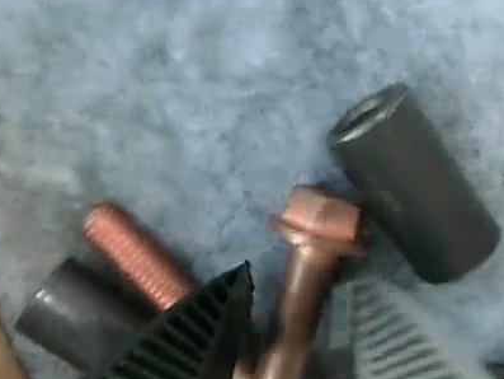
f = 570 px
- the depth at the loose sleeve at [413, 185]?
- about 4 in
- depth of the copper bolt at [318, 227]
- about 4 in
